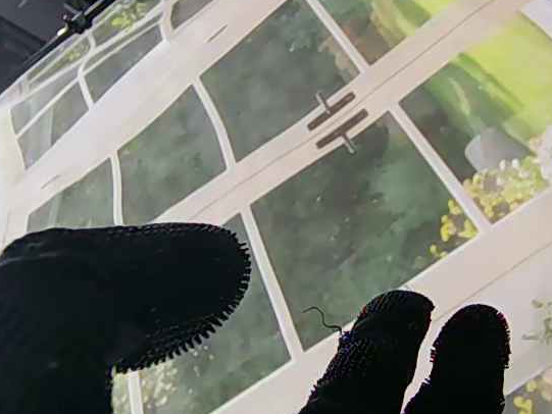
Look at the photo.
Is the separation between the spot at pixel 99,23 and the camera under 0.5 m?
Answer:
no
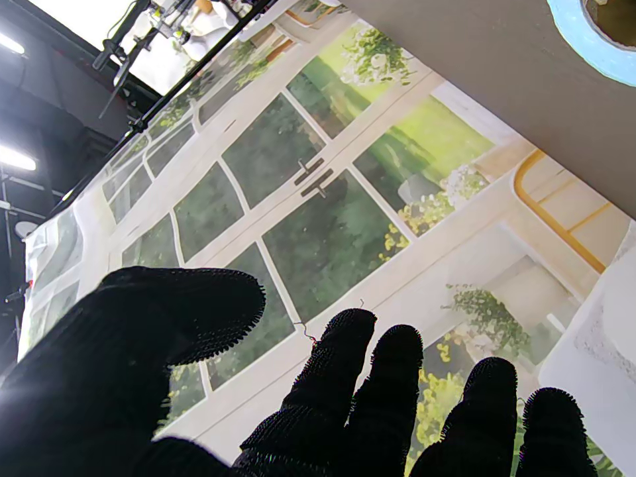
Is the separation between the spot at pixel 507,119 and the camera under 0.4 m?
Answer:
no
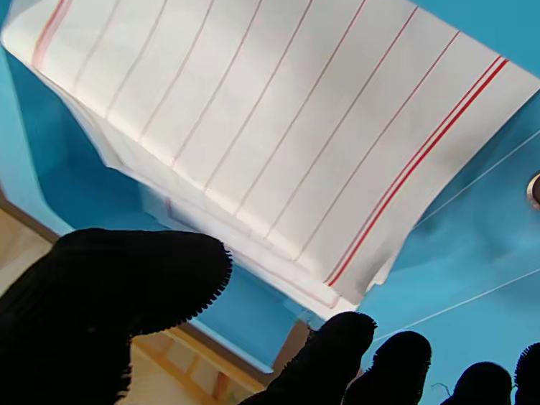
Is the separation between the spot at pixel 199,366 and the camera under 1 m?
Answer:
yes
